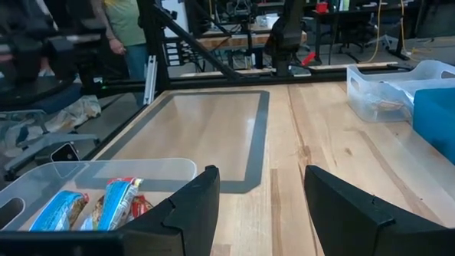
lateral correction for the teal bin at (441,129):
Right
the teal bin distance from viewpoint:
0.368 m
